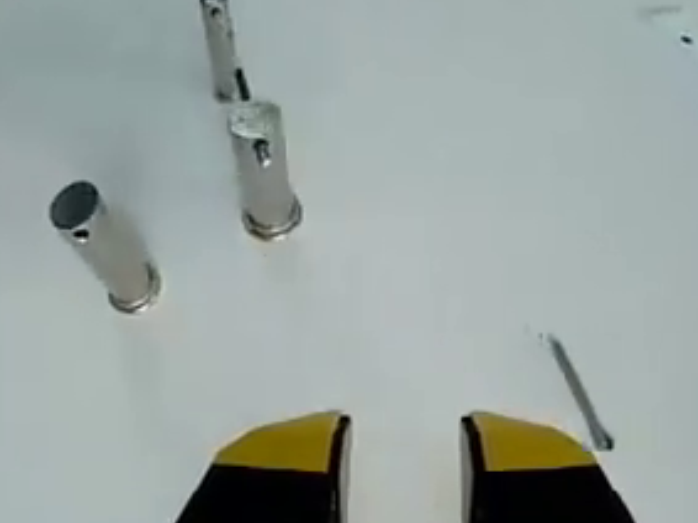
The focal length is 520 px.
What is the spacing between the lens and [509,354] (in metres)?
0.205

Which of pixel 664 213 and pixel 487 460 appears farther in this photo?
pixel 664 213

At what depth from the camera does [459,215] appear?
236 mm

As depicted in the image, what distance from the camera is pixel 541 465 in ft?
0.289

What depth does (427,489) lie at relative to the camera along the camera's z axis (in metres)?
0.180

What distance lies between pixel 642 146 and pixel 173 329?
26.0 centimetres

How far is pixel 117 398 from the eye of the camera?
0.195 m

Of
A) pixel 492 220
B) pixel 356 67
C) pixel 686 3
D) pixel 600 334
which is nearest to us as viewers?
pixel 600 334

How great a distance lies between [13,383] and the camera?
0.636 ft

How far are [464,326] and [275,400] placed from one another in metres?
0.082

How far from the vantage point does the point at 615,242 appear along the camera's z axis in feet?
0.751

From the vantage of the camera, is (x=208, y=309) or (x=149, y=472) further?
(x=208, y=309)

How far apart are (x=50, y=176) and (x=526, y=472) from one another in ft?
0.865

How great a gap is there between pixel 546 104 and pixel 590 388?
0.531 feet

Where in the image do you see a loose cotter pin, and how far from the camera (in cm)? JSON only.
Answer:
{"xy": [573, 393], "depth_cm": 19.6}

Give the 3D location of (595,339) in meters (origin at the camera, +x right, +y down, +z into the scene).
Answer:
(0.105, 0.036, 0.207)

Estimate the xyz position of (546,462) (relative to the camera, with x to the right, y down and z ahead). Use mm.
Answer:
(36, 39, 88)

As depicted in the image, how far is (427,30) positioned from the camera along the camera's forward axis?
302mm
